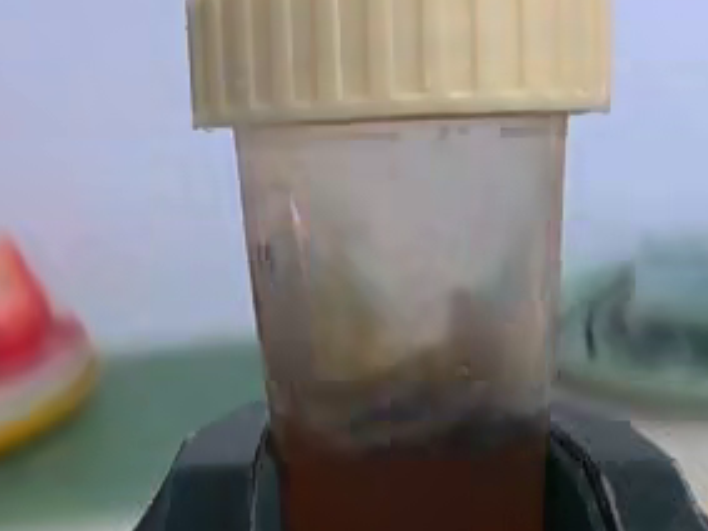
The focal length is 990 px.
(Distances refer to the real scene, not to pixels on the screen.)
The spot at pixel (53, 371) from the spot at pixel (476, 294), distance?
47.3 centimetres
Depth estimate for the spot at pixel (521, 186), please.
7.6 centimetres
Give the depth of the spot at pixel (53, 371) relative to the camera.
51.5 centimetres
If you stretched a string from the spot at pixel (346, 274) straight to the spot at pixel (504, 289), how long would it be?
1.2 centimetres
